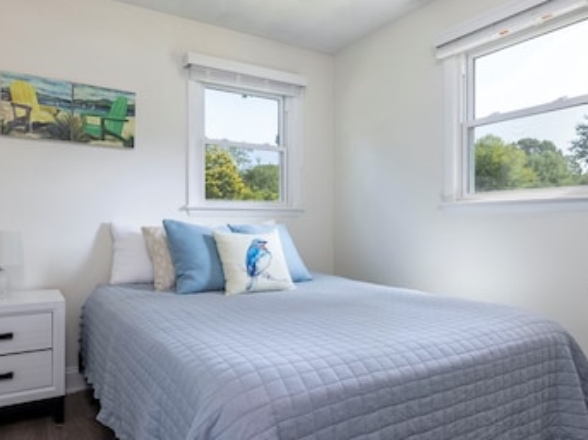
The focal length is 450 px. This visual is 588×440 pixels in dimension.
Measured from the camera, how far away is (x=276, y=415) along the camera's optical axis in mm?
1037

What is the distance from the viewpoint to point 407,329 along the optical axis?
1.54m

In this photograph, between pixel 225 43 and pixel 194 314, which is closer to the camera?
pixel 194 314

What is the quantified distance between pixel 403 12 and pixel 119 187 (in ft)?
7.25

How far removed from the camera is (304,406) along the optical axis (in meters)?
1.08

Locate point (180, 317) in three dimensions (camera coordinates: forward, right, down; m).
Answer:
(1.74, -0.45, 0.39)

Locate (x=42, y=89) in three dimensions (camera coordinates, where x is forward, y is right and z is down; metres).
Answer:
(2.61, -1.48, -0.76)

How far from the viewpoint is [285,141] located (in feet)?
11.9

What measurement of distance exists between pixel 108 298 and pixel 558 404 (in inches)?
80.6

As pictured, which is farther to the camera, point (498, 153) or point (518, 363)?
point (498, 153)

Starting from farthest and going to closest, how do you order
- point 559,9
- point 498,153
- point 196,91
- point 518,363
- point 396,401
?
point 196,91
point 498,153
point 559,9
point 518,363
point 396,401

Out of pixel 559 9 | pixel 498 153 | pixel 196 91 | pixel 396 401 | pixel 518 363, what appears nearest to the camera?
pixel 396 401

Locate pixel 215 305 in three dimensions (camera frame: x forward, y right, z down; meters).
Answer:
(1.98, -0.35, 0.38)

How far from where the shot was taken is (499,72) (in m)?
2.64

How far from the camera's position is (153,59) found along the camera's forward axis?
297 centimetres

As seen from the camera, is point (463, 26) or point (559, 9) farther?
point (463, 26)

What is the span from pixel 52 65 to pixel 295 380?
2.49 meters

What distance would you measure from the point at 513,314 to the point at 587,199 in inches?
31.0

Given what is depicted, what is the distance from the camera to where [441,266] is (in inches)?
111

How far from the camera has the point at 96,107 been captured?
9.06ft

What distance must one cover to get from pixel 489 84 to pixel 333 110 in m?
1.40

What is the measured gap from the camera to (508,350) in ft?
5.04

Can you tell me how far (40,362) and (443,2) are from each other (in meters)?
3.05
